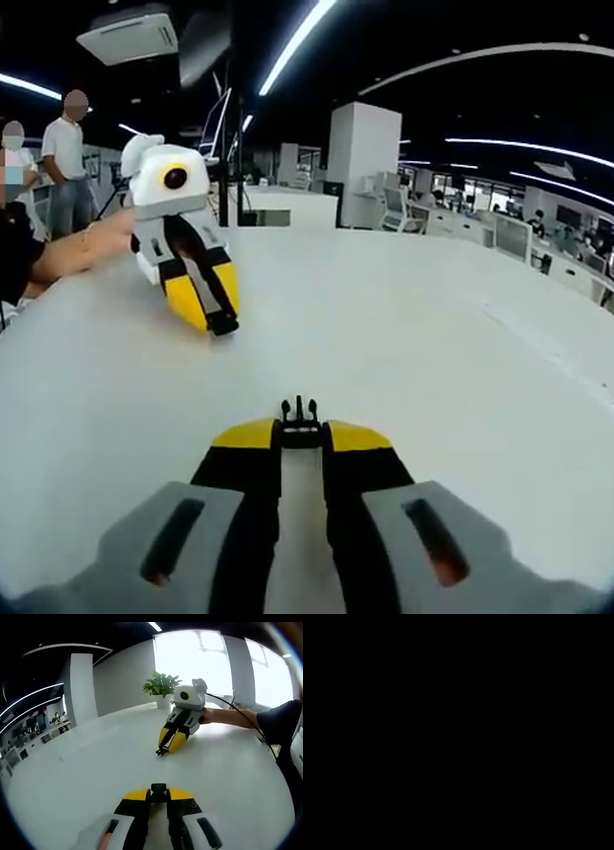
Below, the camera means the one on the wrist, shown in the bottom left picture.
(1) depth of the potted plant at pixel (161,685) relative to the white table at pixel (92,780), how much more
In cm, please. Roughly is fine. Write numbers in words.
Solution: Sixty-five centimetres.
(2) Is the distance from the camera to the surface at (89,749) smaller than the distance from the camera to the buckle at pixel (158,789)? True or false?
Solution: False.
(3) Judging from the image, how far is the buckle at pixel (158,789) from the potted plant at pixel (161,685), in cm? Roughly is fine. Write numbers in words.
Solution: Eighty-six centimetres.
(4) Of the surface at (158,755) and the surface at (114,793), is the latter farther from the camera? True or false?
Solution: False.
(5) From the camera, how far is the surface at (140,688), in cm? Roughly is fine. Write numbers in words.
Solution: Two hundred fifty-four centimetres.
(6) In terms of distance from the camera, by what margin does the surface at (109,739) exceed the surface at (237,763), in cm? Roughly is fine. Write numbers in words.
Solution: Eighteen centimetres.
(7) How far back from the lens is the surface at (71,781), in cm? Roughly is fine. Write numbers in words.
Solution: Fifteen centimetres.
